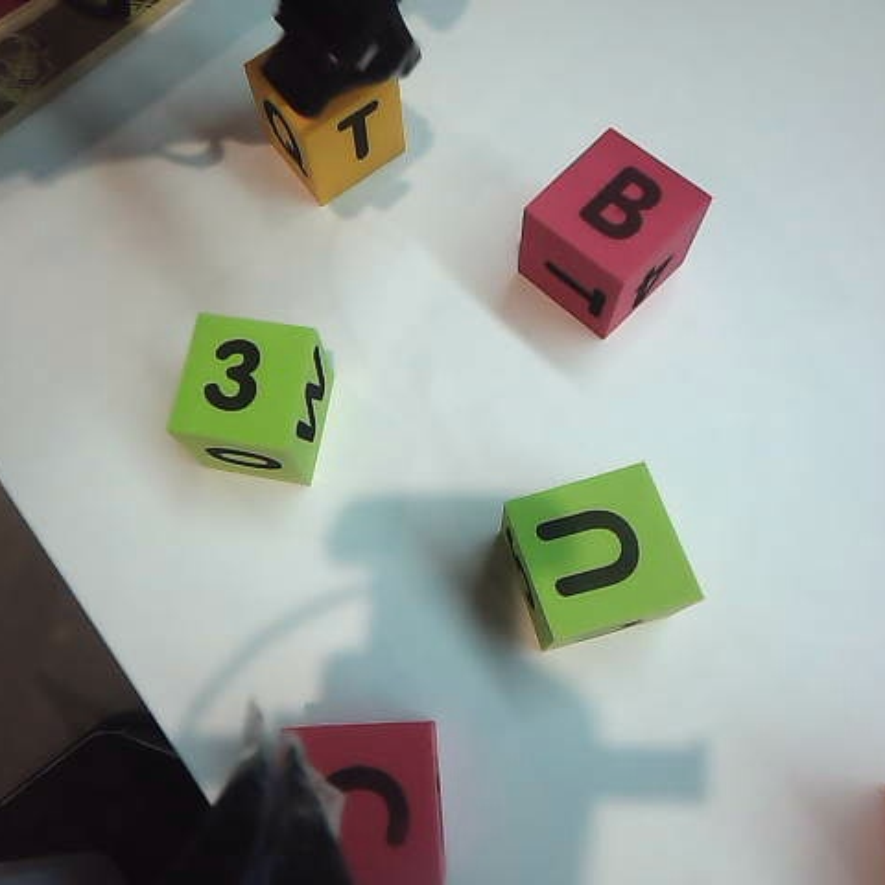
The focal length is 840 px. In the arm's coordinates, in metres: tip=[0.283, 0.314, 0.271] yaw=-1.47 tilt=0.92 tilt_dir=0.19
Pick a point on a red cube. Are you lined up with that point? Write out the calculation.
Red cube: at (382, 764)
Where the gripper would land if lowered straight down: (396, 762)
Offset right in the image: about -0.004 m
Offset up in the image: about -0.001 m
Image right, in the arm's axes = (cos(yaw), sin(yaw)) = (cos(-1.47), sin(-1.47)) = (0.101, -0.995)
Image up, in the arm's axes = (-sin(yaw), cos(yaw)) = (0.995, 0.101)
Move = offset right * image right + offset up * image up = -0.004 * (0.101, -0.995) + (-0.001) * (0.995, 0.101) = (-0.001, 0.004) m
Target = tip + move = (0.283, 0.314) + (-0.001, 0.004) = (0.282, 0.318) m
Distance to move = sqrt((-0.001)^2 + 0.004^2) = 0.004 m
Lined up (within 0.02 m)? 0.004 < 0.02, so yes
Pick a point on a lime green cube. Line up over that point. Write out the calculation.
Lime green cube: at (259, 378)
Where the gripper would land if lowered straight down: (396, 762)
Offset right in the image: about -0.053 m
Offset up in the image: about 0.137 m
Image right, in the arm's axes = (cos(yaw), sin(yaw)) = (cos(-1.47), sin(-1.47)) = (0.101, -0.995)
Image up, in the arm's axes = (-sin(yaw), cos(yaw)) = (0.995, 0.101)
Move = offset right * image right + offset up * image up = -0.053 * (0.101, -0.995) + 0.137 * (0.995, 0.101) = (0.131, 0.067) m
Target = tip + move = (0.283, 0.314) + (0.131, 0.067) = (0.414, 0.381) m
Distance to move = sqrt(0.131^2 + 0.067^2) = 0.147 m
Lined up already (within 0.02 m)? 0.147 >= 0.02, so no
